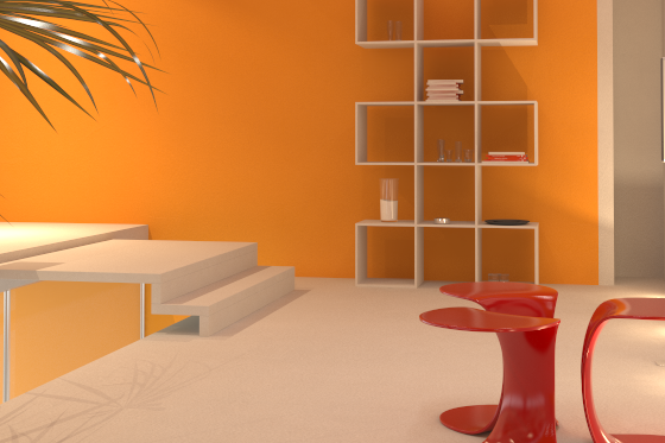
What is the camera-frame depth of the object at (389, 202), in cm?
706.4
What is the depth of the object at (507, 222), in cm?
688.9
